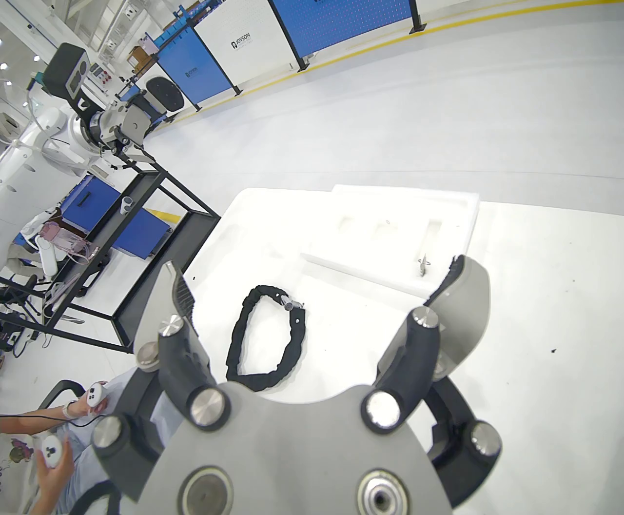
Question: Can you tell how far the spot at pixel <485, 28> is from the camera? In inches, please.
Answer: About 63.6 inches

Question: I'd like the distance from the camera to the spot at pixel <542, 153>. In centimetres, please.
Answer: About 97.4 centimetres

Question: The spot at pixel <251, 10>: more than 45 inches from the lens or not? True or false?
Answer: True

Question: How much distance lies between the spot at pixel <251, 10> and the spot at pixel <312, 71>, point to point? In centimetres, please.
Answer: About 90.5 centimetres

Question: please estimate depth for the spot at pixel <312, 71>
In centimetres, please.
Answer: About 262.4 centimetres

